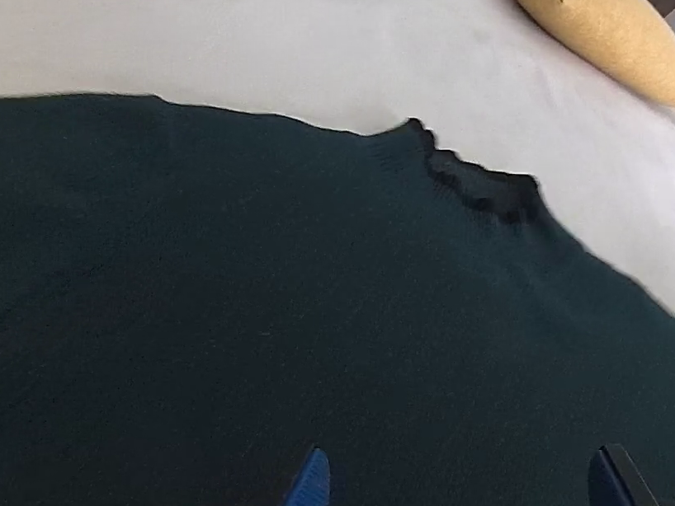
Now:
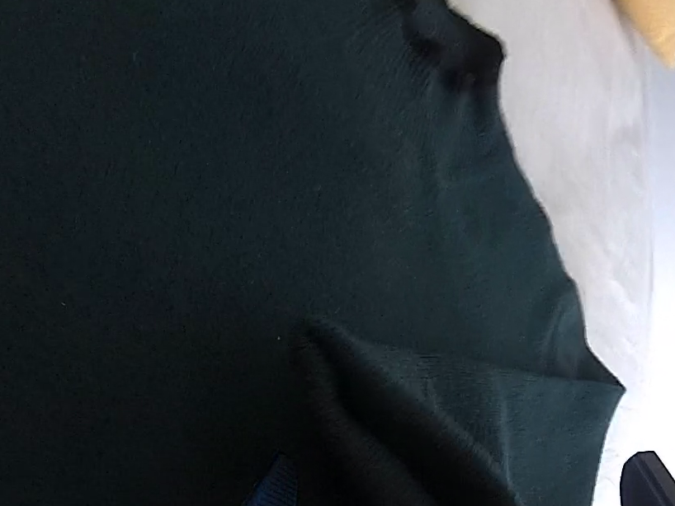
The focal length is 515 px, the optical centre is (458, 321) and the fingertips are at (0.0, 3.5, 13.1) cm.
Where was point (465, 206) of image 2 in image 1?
[562, 294]
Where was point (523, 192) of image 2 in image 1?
[606, 270]
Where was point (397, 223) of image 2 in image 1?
[512, 316]
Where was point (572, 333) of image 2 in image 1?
out of view
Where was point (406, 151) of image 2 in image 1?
[496, 271]
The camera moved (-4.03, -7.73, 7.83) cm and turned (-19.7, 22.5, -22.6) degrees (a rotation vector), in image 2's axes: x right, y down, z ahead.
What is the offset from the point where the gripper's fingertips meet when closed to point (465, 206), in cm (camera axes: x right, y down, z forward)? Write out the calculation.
Same point in image 1: (562, 294)
Lens distortion: small
With the camera's turn undone = (562, 294) rotated by (19.7, -22.5, 22.6) degrees = (400, 114)
Disparity in y = 114 − 206 = -92 px
Pixels from centre = 114 − 321 = -207 px
Depth = (focal length × move down − pixels from centre × move ahead) / disparity = (515 × (-7.73) − (-207) × 7.83) / (-92) = (-3980.95 − (-1620.81)) / (-92) = -2360.14 / (-92) = 25.7 cm
Right of the camera ≈ 0.4 cm
Down from the camera ≈ -5.9 cm
Offset = (right, down, depth) − fingertips = (0.4, -5.9, 25.7) − (0.0, 3.5, 13.1) = (0.4, -9.4, 12.6) cm
Between the fingers? no
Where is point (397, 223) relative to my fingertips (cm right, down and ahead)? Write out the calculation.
Same point in image 1: (512, 316)
Lens distortion: small
With the camera's turn undone = (512, 316) rotated by (19.7, -22.5, 22.6) degrees = (341, 111)
Disparity in y = 111 − 223 = -112 px
Pixels from centre = 111 − 321 = -210 px
Depth = (focal length × move down − pixels from centre × move ahead) / disparity = (515 × (-7.73) − (-210) × 7.83) / (-112) = (-3980.95 − (-1644.3)) / (-112) = -2336.65 / (-112) = 20.9 cm
Right of the camera = (x − centre x) × depth / focal length = (397 − 458) × 20.9 / 515 = -2.5 cm
Down from the camera = (y − centre y) × depth / focal length = (223 − 321) × 20.9 / 515 = -4.0 cm
Offset = (right, down, depth) − fingertips = (-2.5, -4.0, 20.9) − (0.0, 3.5, 13.1) = (-2.5, -7.5, 7.8) cm
Between the fingers? no
